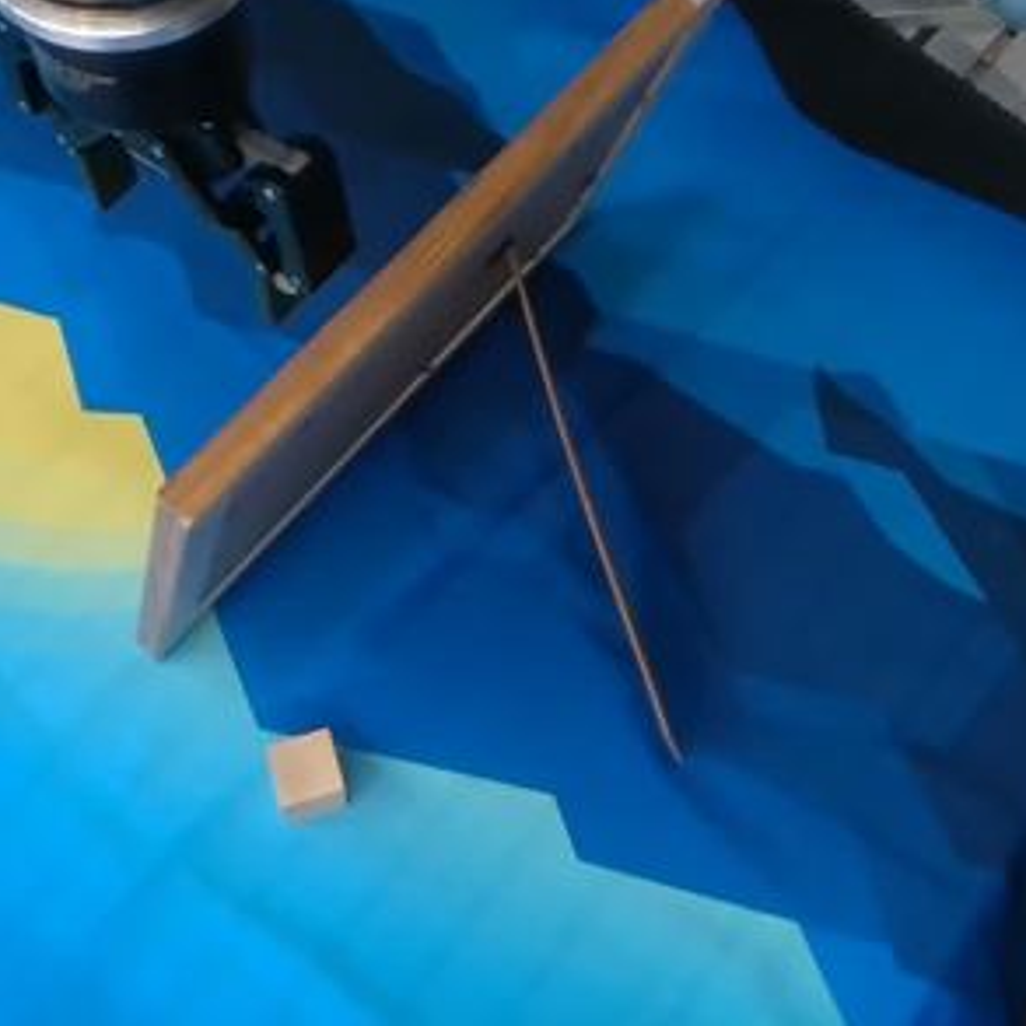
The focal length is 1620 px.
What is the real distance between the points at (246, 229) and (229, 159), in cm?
3.5
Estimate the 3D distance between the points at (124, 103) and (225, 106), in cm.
3.6
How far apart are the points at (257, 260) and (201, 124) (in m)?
0.062
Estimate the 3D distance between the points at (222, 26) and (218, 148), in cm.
4.8
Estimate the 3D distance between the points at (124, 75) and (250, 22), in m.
0.050
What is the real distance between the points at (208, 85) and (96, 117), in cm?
3.7
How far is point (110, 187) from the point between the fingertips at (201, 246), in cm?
4.4
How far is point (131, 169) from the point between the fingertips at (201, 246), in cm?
4.5
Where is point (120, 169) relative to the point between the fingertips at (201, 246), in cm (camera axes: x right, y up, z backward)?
-3.3, 3.1, -0.4
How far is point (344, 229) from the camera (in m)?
0.572
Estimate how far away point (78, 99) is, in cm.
51.7
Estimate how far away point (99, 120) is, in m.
0.522
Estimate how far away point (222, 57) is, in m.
0.518
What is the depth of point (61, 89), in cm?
51.7
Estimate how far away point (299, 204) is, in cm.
54.2
